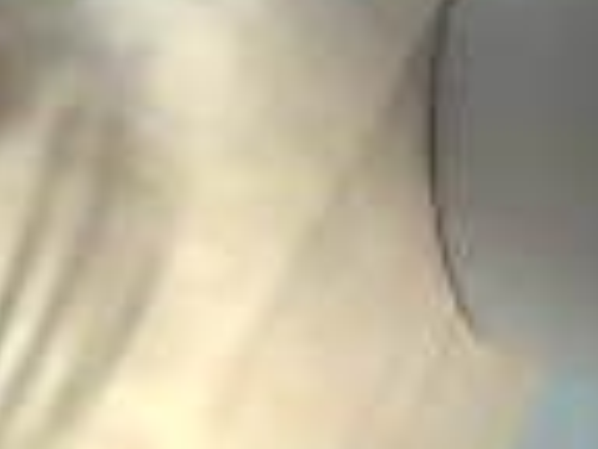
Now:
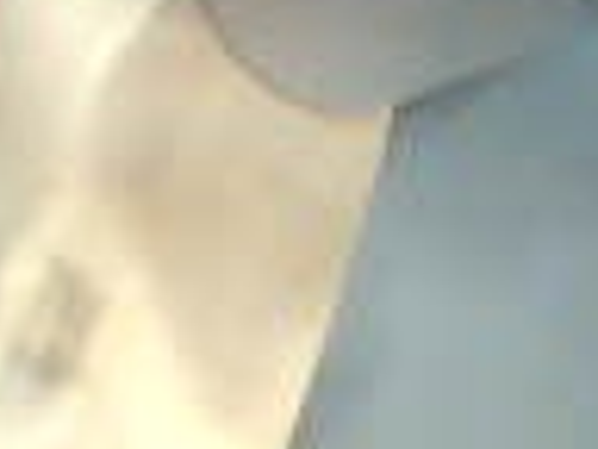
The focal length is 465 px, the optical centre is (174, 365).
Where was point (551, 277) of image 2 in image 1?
[594, 393]
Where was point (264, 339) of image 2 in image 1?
out of view
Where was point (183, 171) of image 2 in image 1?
out of view
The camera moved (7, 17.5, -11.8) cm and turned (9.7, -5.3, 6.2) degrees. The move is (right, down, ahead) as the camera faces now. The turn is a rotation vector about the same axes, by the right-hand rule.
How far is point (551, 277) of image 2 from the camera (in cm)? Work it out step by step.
Match in image 1: (594, 393)
Lens distortion: too large to triangulate
Depth ≈ 53.8 cm
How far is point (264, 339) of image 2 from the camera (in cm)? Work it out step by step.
Match in image 1: out of view, so can't triangulate
Depth ≈ 28.7 cm
